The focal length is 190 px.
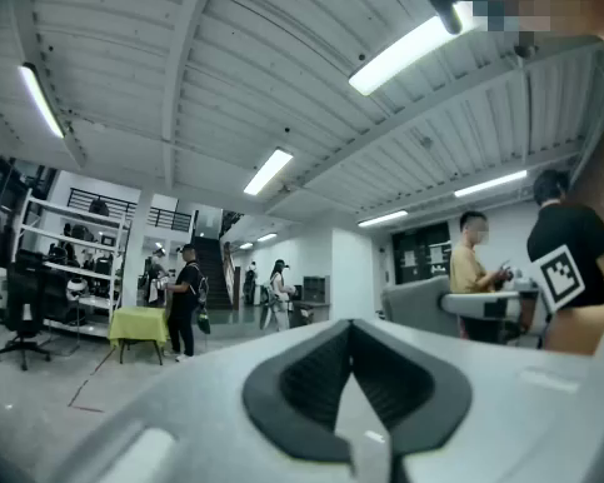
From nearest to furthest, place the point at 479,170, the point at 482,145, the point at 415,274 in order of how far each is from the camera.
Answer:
the point at 482,145 < the point at 479,170 < the point at 415,274

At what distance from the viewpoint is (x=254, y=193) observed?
2934 millimetres

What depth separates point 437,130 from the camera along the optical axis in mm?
1728

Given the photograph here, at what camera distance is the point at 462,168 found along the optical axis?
2324mm

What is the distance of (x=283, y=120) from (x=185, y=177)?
2.446 metres

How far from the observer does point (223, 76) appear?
143.0 cm

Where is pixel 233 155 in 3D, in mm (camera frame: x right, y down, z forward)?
(-1087, -1274, 2721)

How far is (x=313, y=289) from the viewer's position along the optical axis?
452.2cm

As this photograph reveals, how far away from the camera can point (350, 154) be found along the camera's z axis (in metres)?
2.189

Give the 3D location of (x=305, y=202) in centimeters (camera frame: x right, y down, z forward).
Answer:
(7.1, -89.0, 422.3)

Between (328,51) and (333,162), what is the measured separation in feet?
4.760

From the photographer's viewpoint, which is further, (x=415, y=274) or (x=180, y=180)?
(x=415, y=274)

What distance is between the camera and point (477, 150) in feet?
6.068

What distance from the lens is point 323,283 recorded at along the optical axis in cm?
422.7

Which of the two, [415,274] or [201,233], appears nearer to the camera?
[415,274]

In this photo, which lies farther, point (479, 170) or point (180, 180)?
point (180, 180)

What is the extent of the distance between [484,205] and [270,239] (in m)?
6.663

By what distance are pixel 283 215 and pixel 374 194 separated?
2.382m

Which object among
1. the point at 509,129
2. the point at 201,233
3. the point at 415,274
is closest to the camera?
the point at 509,129

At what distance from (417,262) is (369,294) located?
1755 mm

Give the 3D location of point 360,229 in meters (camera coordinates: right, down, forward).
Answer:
(1.587, -0.318, 4.927)

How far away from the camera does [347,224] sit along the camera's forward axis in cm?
468.6

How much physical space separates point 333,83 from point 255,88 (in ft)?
2.524
